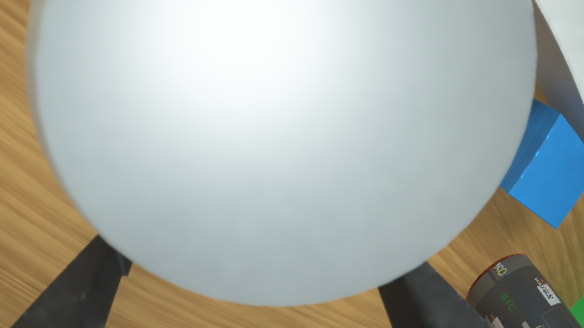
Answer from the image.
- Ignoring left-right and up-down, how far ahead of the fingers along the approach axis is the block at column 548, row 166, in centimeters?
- 0.8 centimeters.
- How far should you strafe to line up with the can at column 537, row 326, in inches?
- Right 7.5 inches.
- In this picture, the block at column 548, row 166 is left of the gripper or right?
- Right.
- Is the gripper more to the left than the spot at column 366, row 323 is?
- Yes.
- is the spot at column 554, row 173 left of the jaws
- No.
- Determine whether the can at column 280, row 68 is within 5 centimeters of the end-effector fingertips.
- No.
